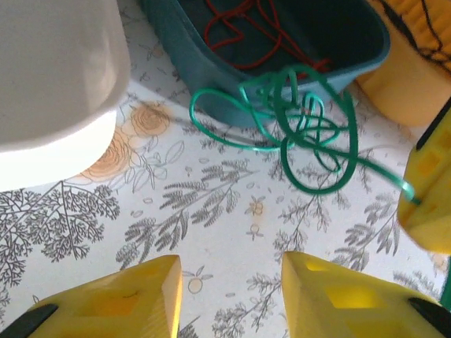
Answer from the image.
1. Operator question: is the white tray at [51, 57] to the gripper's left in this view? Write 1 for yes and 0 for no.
1
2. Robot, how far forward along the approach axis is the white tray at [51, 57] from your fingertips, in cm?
15.6
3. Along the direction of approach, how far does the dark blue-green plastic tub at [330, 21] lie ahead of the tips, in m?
0.228
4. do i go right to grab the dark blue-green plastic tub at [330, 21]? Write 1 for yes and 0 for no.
1
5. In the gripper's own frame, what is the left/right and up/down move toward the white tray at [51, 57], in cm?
left 12.7; up 4.1
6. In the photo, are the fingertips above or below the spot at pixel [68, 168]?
below
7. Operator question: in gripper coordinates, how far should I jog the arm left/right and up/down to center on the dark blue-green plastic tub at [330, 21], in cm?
right 9.1; up 6.1
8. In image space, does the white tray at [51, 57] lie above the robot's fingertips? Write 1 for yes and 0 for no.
1
